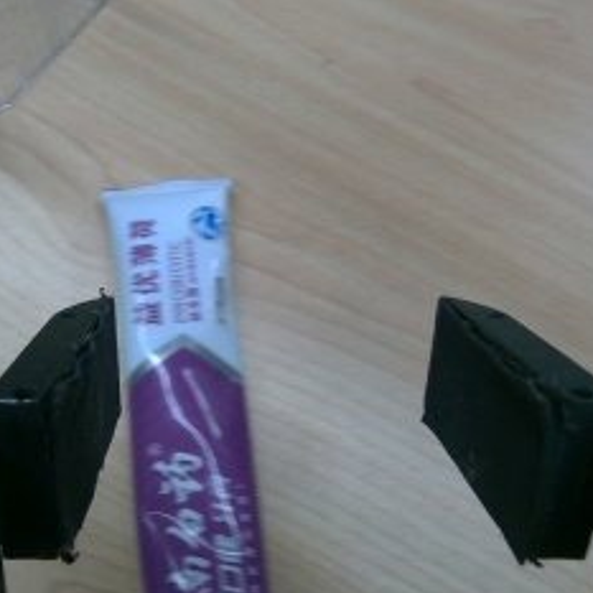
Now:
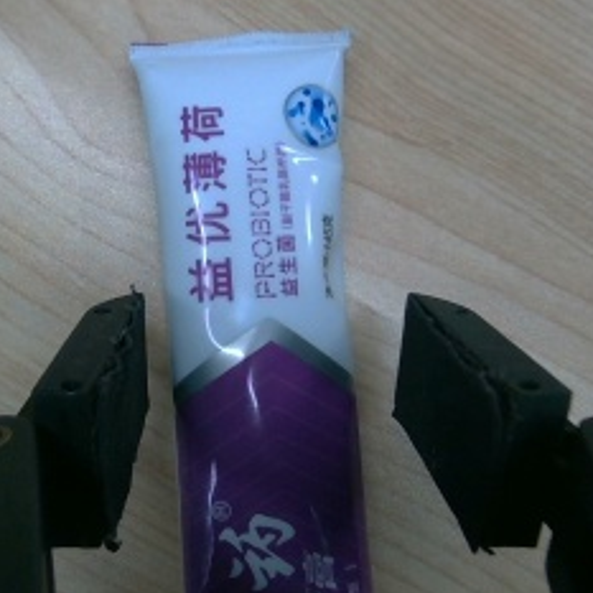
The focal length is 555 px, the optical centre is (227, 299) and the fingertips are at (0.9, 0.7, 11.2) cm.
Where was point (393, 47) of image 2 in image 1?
[262, 185]
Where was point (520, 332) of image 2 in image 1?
[356, 350]
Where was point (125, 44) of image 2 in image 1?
[98, 190]
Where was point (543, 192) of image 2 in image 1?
[362, 263]
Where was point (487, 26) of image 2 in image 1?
[318, 171]
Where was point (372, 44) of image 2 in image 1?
[249, 184]
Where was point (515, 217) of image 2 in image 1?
[345, 279]
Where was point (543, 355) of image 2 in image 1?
[372, 363]
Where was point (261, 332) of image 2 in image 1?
[177, 342]
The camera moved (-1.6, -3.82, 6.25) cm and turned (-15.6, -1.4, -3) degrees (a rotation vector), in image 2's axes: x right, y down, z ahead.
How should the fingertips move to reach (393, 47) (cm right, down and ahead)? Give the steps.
Same point in image 1: (262, 185)
Lens distortion: small
With the camera's turn undone = (262, 185) rotated by (15.6, 1.4, 3) degrees = (291, 16)
Disparity in x = 291 - 393 = -102 px
Pixels from centre = 291 - 227 = 64 px
Depth = (focal length * move right - pixels from centre * move ahead) / disparity = (555 * (-1.6) - 64 * 6.25) / (-102) = (-888 - 400) / (-102) = -1288 / (-102) = 12.6 cm
Right of the camera = (x - centre x) * depth / focal length = (393 - 227) * 12.6 / 555 = 3.8 cm
Down from the camera = (y - centre y) * depth / focal length = (47 - 299) * 12.6 / 555 = -5.7 cm
Offset = (right, down, depth) - fingertips = (3.8, -5.7, 12.6) - (0.9, 0.7, 11.2) = (2.9, -6.4, 1.4) cm
If I closed now, would that point be between the fingertips? no
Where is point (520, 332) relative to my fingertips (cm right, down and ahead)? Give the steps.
Same point in image 1: (356, 350)
Lens distortion: small
With the camera's turn undone = (356, 350) rotated by (15.6, 1.4, 3) degrees = (373, 205)
Disparity in x = 373 - 520 = -147 px
Pixels from centre = 373 - 227 = 146 px
Depth = (focal length * move right - pixels from centre * move ahead) / disparity = (555 * (-1.6) - 146 * 6.25) / (-147) = (-888 - 912.5) / (-147) = -1800.5 / (-147) = 12.2 cm
Right of the camera = (x - centre x) * depth / focal length = (520 - 227) * 12.2 / 555 = 6.4 cm
Down from the camera = (y - centre y) * depth / focal length = (332 - 299) * 12.2 / 555 = 0.7 cm
Offset = (right, down, depth) - fingertips = (6.4, 0.7, 12.2) - (0.9, 0.7, 11.2) = (5.5, 0.0, 1.0) cm
If I closed now, would that point be between the fingertips? no
